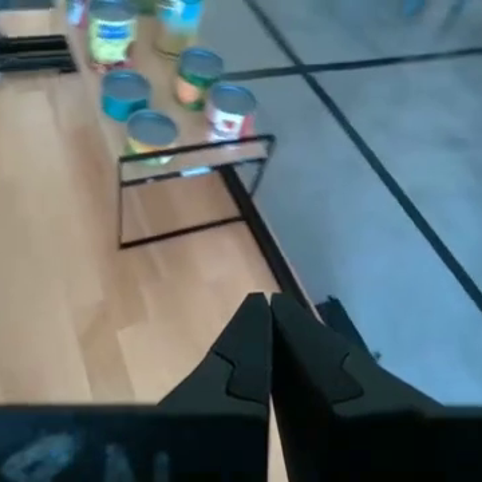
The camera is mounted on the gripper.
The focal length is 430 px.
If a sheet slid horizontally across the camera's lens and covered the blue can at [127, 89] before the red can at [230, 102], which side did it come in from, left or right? left
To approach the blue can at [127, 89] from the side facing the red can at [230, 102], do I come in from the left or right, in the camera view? right
